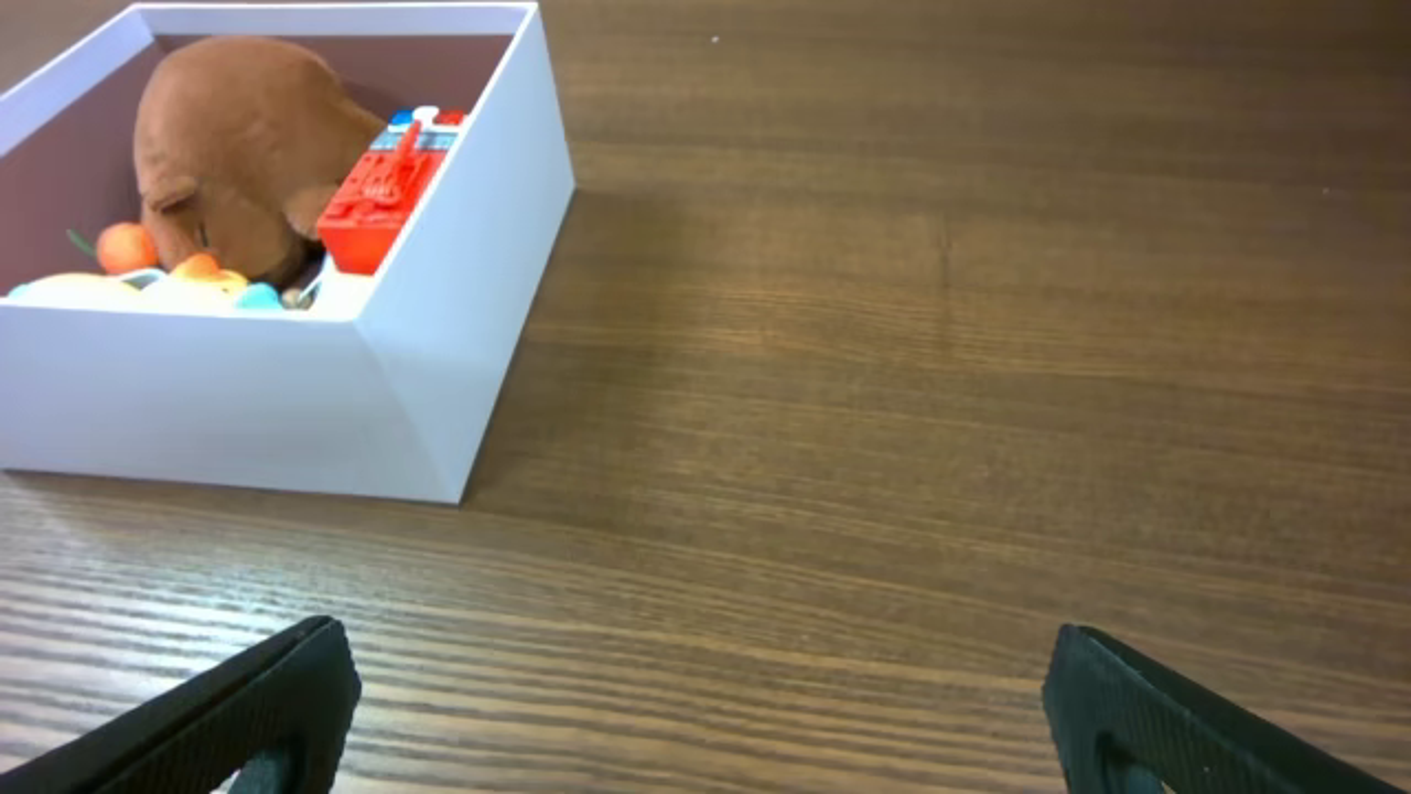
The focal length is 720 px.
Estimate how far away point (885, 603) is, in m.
0.223
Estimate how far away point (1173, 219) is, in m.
0.337
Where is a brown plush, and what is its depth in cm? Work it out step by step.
Location: (252, 140)
Edges: (172, 265), (298, 47)
Size in pixels = sqrt((298 - 172)^2 + (265 - 47)^2) = 252 px
Actual size: about 10.0 cm
Distance from the camera = focal length * actual size / size in pixels = 720 * 10.0 / 252 = 28.6 cm
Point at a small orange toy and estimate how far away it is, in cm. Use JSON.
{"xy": [124, 250], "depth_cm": 27.6}
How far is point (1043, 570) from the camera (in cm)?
22.8
